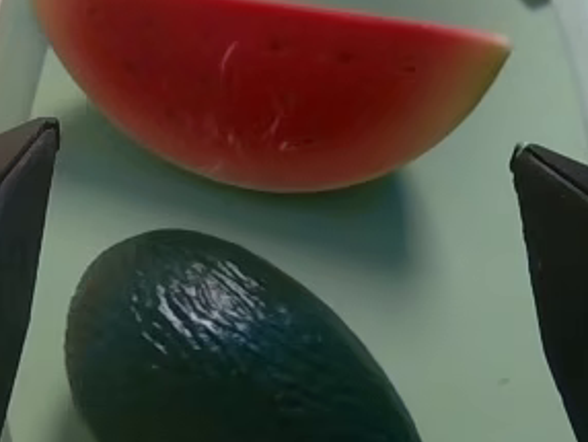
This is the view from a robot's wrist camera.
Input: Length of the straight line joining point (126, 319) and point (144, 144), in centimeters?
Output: Around 7.8cm.
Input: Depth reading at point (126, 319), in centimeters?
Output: Around 16.3cm.
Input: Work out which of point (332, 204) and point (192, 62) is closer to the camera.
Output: Point (192, 62).
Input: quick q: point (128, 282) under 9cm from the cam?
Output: No.
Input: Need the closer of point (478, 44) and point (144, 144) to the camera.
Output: Point (478, 44).
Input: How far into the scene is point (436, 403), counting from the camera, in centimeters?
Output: Around 21.1cm.
